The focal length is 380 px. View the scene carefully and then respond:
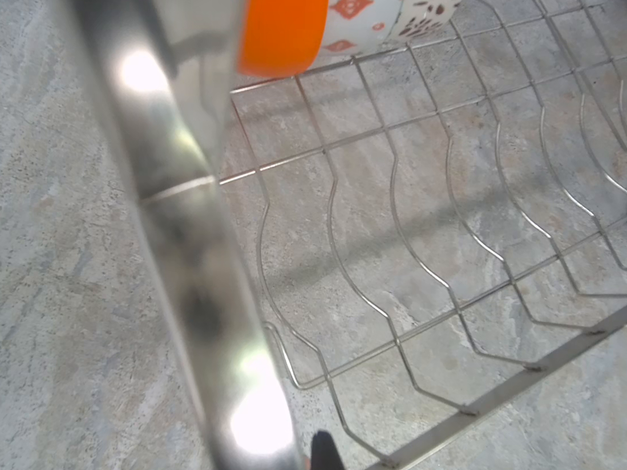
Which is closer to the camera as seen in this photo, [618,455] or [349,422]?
[349,422]

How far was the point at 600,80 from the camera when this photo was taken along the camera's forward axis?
0.332 metres

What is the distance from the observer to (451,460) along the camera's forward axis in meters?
0.214

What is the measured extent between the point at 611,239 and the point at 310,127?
0.741 ft

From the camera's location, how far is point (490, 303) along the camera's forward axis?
24.6cm

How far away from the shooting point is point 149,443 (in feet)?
0.555

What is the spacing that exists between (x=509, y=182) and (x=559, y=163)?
50mm

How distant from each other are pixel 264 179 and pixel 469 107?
0.160 m

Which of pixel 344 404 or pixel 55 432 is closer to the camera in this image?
pixel 55 432

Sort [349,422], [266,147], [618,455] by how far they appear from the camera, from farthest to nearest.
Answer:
[618,455]
[266,147]
[349,422]

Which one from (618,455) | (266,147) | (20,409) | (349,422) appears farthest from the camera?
(618,455)

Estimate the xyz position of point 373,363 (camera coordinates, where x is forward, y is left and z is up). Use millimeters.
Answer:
(213, -31, -65)

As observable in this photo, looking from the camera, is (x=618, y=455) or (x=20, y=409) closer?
(x=20, y=409)

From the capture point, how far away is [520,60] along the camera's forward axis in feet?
1.010

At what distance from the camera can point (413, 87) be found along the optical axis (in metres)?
0.270

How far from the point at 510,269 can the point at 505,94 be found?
12.3cm

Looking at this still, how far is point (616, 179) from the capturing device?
1.010ft

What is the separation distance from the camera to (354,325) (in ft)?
0.704

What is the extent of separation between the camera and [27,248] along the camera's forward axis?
0.171m

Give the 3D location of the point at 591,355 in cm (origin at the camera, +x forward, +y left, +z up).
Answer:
(26.0, -17.2, -7.1)

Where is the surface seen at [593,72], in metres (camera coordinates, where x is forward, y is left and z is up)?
(0.332, -0.221, 0.122)

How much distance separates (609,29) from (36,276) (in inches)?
18.06

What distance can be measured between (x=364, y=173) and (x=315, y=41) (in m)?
0.120
